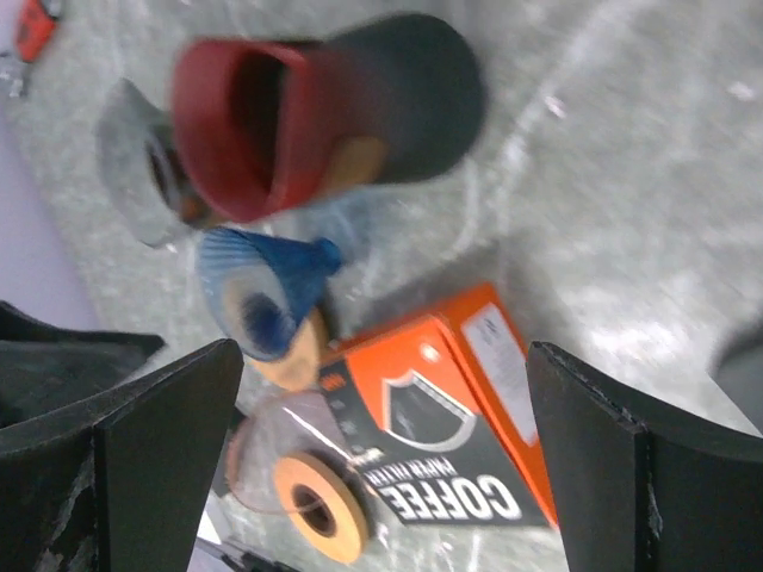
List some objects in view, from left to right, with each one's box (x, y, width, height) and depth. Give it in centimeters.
- red object: [172, 39, 204, 184], 22.3 cm
- red and black container: [172, 13, 314, 210], 22.4 cm
- blue plastic funnel: [197, 228, 145, 133], 33.7 cm
- orange tape roll: [274, 452, 94, 112], 51.4 cm

